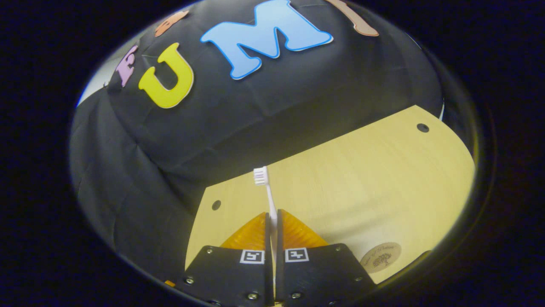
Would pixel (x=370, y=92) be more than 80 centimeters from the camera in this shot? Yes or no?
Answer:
No
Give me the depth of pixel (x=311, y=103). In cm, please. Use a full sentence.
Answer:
From the lens, pixel (x=311, y=103) is about 41.1 centimeters away.
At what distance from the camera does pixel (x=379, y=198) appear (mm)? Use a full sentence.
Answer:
Looking through the camera, pixel (x=379, y=198) is about 234 millimeters away.
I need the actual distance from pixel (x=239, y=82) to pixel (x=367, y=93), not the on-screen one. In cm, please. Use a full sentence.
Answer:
Pixel (x=367, y=93) lies at a distance from pixel (x=239, y=82) of about 44.9 centimeters.
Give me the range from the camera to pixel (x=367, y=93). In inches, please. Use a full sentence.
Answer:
Pixel (x=367, y=93) appears at a camera distance of 13.8 inches.
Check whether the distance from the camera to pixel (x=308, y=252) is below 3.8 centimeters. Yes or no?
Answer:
No
